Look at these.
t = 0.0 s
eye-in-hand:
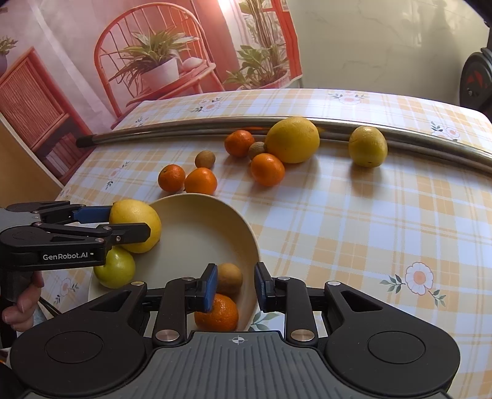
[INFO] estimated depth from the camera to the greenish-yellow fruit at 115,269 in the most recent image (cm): 21
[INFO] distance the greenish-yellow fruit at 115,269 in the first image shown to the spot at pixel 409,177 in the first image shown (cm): 34
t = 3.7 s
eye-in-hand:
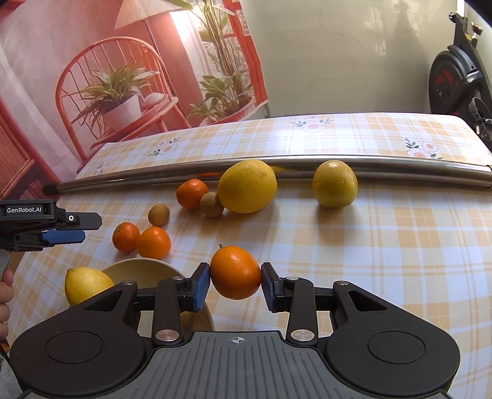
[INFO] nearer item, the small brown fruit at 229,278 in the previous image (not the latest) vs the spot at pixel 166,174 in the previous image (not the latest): small brown fruit at 229,278 in the previous image (not the latest)
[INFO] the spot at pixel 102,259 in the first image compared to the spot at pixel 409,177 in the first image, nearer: spot at pixel 102,259 in the first image
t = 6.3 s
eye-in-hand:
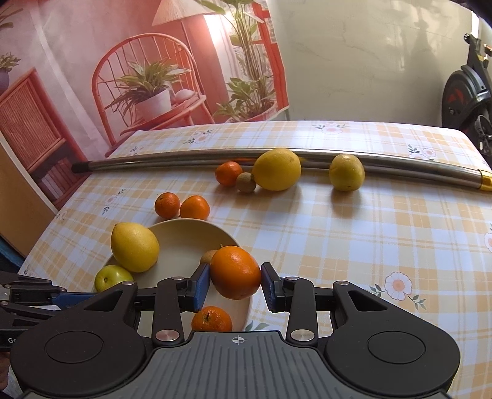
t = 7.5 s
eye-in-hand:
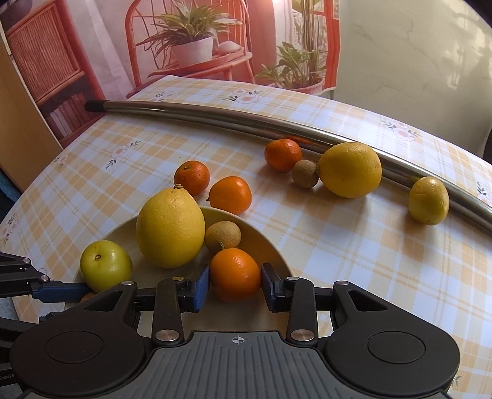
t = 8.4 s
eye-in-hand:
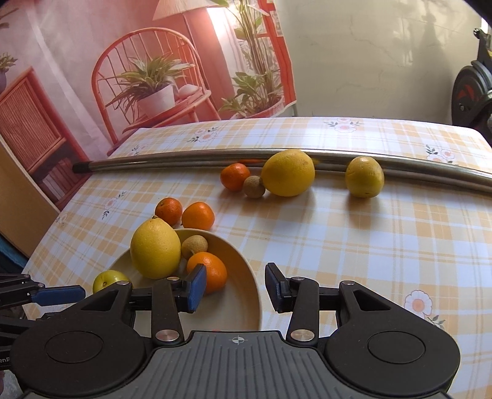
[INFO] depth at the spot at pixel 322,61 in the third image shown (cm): 102
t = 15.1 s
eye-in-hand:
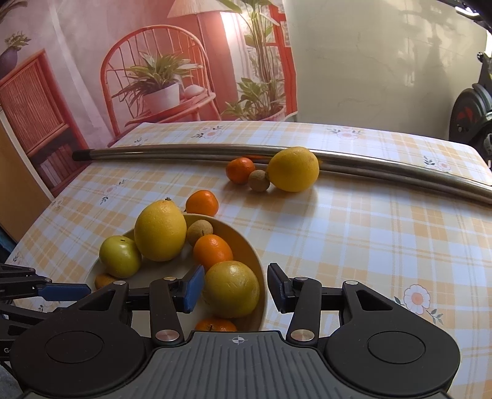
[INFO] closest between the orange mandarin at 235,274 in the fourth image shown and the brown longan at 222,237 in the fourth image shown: orange mandarin
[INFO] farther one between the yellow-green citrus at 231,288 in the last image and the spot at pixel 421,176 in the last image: spot at pixel 421,176 in the last image
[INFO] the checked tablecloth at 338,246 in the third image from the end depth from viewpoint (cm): 19
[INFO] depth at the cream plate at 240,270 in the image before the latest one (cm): 21
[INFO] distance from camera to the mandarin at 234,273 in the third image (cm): 13
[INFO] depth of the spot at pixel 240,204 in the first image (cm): 26
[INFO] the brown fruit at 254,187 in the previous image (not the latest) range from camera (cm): 28
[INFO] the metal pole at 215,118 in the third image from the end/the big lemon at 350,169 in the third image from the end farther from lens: metal pole
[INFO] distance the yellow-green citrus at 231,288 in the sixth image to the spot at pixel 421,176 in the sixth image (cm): 28
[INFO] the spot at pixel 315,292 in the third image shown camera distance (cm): 9
